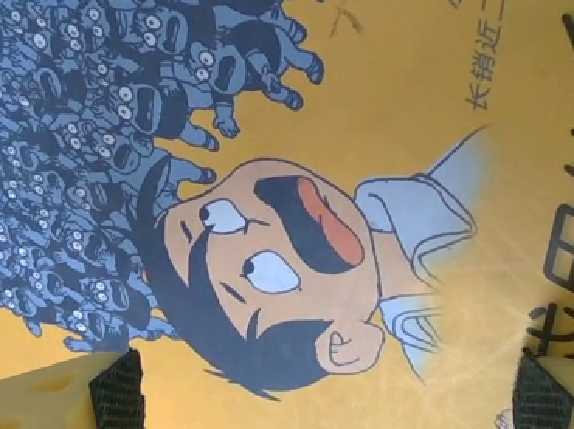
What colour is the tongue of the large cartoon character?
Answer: The large cartoon character's tongue is orange-red.
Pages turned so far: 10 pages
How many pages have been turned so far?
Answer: 10 pages
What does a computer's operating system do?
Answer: It manages the computer's hardware and lets other programs run.
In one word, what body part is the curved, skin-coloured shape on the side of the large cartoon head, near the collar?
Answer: Ear
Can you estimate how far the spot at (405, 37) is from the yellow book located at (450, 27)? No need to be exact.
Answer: ~6 mm.
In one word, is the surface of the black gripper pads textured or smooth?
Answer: Textured
